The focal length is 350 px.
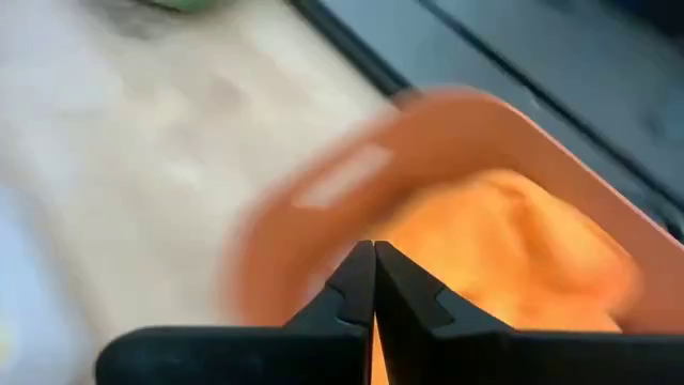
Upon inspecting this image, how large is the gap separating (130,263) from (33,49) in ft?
0.782

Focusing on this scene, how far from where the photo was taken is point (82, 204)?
266mm

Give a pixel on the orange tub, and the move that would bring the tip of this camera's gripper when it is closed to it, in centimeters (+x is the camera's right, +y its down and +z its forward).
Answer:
(429, 118), offset (3.9, -6.3, 9.2)

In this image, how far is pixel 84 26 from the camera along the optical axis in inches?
13.19

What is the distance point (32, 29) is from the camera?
33.0 cm

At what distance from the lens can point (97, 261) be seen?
25.1cm

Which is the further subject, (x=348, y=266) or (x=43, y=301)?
(x=43, y=301)

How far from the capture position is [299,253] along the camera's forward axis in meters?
0.226

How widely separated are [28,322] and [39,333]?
1.1 centimetres

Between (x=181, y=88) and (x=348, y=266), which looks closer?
(x=348, y=266)

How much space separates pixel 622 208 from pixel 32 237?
1.224 feet

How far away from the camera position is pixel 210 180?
0.281m

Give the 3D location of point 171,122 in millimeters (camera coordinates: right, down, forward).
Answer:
(-149, -63, 300)

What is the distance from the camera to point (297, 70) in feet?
1.082

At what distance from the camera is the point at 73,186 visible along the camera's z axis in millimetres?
272

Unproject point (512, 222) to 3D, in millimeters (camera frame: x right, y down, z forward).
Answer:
(93, 16, 190)

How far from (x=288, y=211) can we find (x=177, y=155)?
0.145 m

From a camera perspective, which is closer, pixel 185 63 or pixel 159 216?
pixel 159 216
